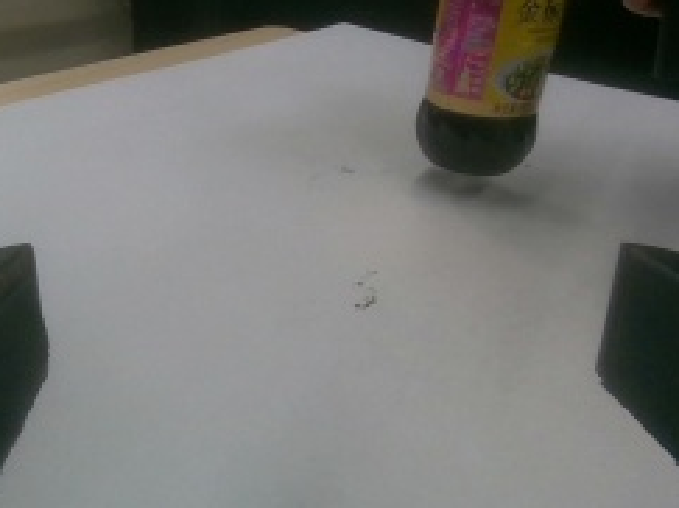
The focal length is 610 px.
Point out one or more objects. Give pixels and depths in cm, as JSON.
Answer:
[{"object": "bottle", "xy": [490, 48], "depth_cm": 30.7}]

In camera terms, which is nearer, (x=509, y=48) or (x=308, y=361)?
(x=308, y=361)

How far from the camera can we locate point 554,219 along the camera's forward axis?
35.8 centimetres

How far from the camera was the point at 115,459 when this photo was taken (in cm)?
18.3

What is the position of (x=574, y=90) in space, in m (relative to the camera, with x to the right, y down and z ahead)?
(0.210, -0.149, 0.573)

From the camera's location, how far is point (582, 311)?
28.6 centimetres

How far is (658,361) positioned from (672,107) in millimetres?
549

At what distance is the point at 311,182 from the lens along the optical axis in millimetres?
356

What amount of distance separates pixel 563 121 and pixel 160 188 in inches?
13.09

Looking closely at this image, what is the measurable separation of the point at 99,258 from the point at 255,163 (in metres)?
0.132

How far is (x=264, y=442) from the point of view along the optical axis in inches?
7.79

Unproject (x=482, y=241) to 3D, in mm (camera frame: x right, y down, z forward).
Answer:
(72, -7, 325)

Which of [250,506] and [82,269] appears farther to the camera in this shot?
[82,269]

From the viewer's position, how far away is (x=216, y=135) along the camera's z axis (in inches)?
15.59

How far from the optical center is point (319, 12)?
3.550 ft

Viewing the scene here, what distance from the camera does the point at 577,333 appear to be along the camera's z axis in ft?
0.892

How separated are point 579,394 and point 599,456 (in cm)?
2.9

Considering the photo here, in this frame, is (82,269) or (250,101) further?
(250,101)
